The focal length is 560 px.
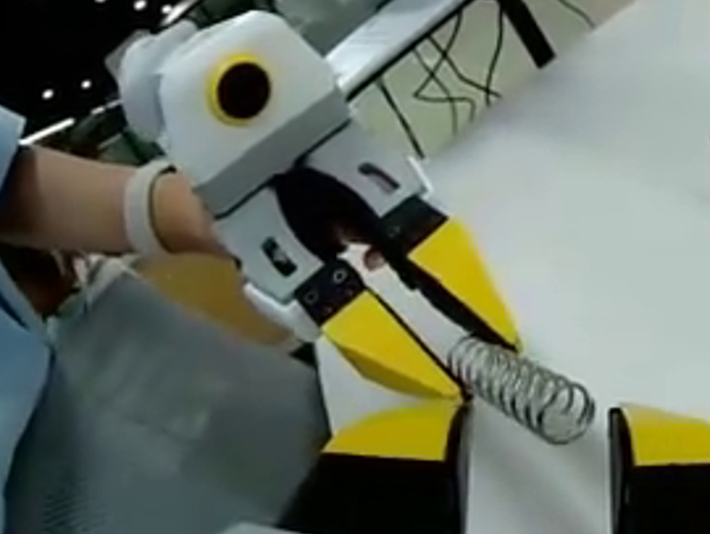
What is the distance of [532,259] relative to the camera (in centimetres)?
35.0

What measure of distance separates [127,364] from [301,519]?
1.026 ft

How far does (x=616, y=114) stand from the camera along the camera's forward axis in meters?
0.42

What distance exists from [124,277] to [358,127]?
263mm

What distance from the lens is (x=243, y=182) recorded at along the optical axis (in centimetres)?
22.5

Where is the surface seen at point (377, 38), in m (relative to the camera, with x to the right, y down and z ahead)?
(0.018, -0.271, 0.631)

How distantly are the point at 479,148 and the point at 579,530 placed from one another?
43.1cm

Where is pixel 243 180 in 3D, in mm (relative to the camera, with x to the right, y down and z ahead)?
(-47, -33, 224)

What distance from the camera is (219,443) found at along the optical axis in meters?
0.34

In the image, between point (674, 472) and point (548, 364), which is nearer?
point (674, 472)

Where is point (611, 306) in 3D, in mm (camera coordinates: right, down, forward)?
(132, 24, 270)

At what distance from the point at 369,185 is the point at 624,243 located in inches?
6.91

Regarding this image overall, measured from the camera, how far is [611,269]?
29.2 cm

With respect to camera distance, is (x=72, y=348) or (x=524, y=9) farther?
(x=524, y=9)

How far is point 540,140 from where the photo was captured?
477mm

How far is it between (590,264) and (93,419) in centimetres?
31.2

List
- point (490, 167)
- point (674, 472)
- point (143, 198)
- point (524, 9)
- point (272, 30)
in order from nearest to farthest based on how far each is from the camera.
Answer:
point (674, 472), point (272, 30), point (143, 198), point (490, 167), point (524, 9)

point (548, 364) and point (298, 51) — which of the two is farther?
point (548, 364)

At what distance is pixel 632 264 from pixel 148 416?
303 millimetres

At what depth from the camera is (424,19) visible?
1.760ft

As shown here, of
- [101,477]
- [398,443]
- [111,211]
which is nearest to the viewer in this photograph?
[398,443]

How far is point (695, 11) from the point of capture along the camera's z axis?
0.46 metres

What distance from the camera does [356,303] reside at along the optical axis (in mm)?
176
